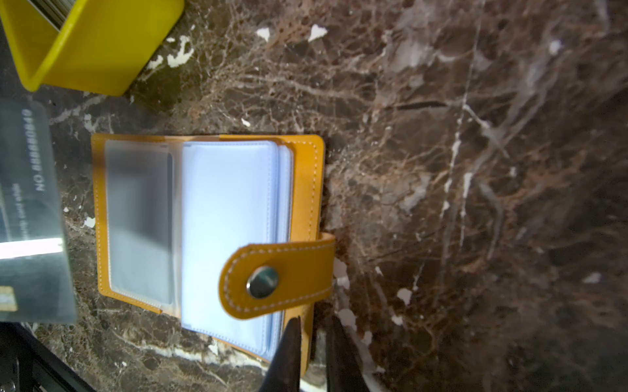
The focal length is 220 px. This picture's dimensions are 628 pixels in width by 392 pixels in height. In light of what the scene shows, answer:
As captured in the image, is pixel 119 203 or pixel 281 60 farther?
pixel 119 203

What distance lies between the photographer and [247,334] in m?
0.109

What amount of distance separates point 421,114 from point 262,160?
0.220 feet

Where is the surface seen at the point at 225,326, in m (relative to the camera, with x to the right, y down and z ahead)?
(-0.044, 0.059, 0.113)

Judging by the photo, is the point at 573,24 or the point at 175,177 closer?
the point at 573,24

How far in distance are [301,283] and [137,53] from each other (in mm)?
154

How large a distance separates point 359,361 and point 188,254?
3.93 inches

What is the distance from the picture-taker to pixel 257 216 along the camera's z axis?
0.101 meters

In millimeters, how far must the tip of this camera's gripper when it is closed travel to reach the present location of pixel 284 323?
15

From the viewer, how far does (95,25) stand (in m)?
0.104

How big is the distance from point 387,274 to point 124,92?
191 mm

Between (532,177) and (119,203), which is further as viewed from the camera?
(119,203)

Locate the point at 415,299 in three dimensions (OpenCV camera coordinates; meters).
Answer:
(0.042, 0.036, 0.089)

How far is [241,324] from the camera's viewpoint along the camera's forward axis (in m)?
0.110

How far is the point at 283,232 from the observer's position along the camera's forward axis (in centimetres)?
9.9

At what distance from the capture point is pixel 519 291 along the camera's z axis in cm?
7.6

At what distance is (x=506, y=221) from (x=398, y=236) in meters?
0.036

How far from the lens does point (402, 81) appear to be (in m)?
0.086

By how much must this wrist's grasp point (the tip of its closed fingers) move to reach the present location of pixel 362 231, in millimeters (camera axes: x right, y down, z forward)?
(23, -39, 1)

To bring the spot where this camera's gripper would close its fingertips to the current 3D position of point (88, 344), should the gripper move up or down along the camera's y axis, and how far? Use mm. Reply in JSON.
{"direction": "down", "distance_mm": 61}

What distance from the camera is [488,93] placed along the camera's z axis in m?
0.076

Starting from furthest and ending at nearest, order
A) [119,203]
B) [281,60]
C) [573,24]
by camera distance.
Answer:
[119,203], [281,60], [573,24]

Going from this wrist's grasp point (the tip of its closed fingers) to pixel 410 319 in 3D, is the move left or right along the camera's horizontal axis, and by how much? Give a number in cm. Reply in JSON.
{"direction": "right", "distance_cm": 4.1}

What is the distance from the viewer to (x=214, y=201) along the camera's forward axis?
11.1cm

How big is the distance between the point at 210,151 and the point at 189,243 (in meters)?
0.048

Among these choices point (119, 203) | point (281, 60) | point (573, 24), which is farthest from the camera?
point (119, 203)

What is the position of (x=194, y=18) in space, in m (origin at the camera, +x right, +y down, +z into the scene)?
(-0.065, -0.097, 0.123)
